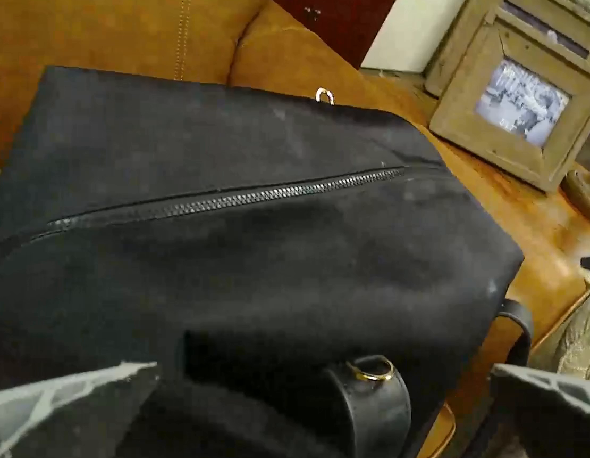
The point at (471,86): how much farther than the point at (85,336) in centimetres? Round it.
73 centimetres

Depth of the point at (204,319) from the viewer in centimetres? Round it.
21 centimetres

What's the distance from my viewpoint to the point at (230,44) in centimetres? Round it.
80 centimetres

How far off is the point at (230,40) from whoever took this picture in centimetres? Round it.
79 centimetres

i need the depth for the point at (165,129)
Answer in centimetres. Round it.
28 centimetres

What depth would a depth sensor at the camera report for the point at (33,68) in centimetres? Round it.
59 centimetres

